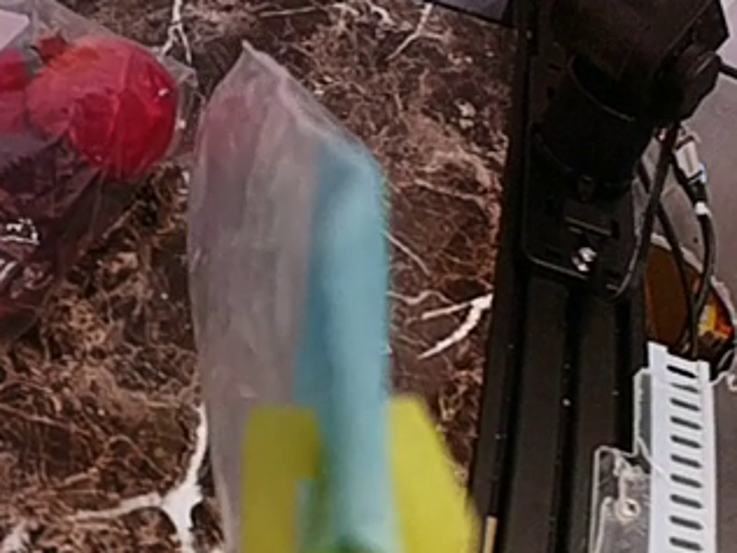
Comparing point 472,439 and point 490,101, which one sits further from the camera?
point 490,101

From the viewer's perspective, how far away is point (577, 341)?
0.40m

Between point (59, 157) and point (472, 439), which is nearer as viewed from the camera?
point (59, 157)

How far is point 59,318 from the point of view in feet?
1.10

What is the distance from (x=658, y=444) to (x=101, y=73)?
1.018 ft

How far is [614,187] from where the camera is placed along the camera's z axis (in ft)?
1.48

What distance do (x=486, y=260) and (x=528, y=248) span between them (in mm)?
23

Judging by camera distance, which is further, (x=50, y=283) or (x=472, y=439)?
(x=472, y=439)

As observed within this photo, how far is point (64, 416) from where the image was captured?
12.03 inches

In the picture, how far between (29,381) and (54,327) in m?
0.03

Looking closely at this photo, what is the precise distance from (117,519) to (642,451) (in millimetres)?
239

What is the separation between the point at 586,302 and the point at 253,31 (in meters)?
0.27

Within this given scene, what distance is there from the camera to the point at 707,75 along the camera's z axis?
1.222 ft

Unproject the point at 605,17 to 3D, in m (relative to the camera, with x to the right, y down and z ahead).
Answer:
(0.117, -0.127, 0.369)

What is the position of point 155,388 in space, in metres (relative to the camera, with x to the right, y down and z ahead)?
(-0.089, 0.046, 0.324)

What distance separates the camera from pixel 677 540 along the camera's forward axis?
1.099 feet

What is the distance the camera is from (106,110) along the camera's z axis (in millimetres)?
328

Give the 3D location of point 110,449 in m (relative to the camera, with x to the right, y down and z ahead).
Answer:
(-0.103, 0.068, 0.302)

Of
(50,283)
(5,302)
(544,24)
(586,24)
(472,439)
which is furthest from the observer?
(544,24)

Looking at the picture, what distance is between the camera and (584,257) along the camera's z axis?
1.357 feet

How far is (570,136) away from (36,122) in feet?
0.92

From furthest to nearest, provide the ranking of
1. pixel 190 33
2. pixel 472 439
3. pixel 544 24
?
1. pixel 544 24
2. pixel 190 33
3. pixel 472 439

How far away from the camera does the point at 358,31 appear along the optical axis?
52.4cm
